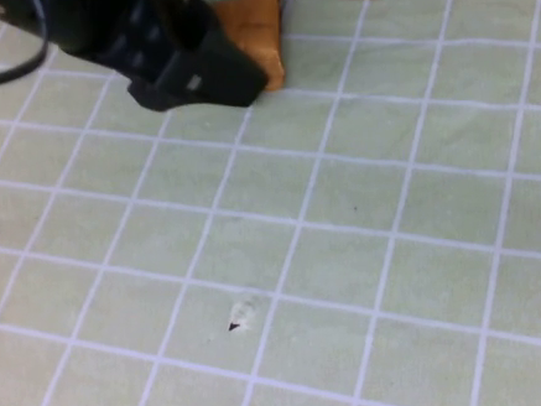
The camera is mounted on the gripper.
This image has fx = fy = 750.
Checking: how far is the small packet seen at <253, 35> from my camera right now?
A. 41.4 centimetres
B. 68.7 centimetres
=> A.
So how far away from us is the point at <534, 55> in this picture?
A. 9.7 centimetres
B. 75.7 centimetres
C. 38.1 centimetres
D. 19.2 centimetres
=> C.
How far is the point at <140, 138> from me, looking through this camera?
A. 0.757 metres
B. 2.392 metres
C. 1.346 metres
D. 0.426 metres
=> D.
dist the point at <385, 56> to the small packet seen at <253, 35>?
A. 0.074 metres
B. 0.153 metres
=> A.
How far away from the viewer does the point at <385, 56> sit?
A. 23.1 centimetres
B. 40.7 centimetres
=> B.
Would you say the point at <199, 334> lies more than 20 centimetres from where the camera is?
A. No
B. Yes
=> B.
